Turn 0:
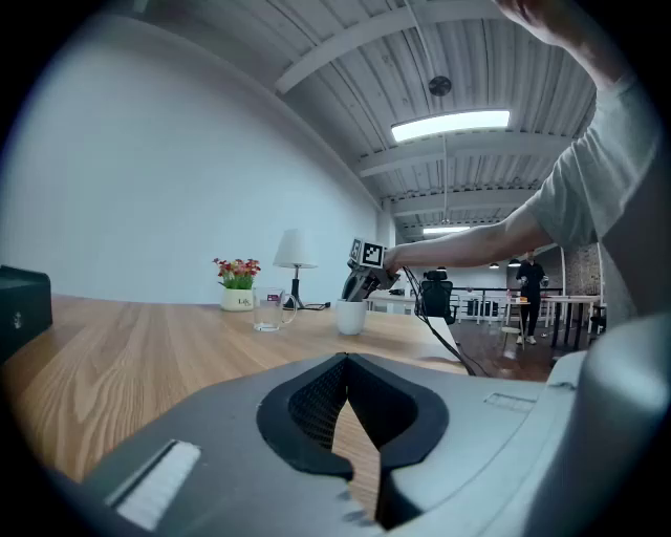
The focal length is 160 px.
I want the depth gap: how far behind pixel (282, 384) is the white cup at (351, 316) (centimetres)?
30.7 cm

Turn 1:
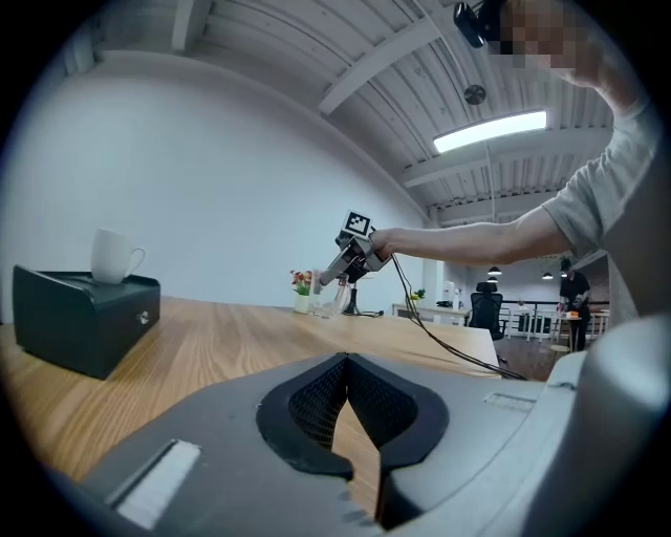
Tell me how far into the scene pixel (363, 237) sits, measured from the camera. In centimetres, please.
36.9 cm

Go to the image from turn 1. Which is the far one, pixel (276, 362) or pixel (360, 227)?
Pixel (360, 227)

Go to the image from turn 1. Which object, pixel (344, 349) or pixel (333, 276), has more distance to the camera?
Pixel (333, 276)

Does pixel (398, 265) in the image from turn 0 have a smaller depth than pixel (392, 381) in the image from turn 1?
No

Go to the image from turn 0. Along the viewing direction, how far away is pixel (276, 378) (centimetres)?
6.7 cm

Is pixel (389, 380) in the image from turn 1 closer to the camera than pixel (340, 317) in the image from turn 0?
Yes

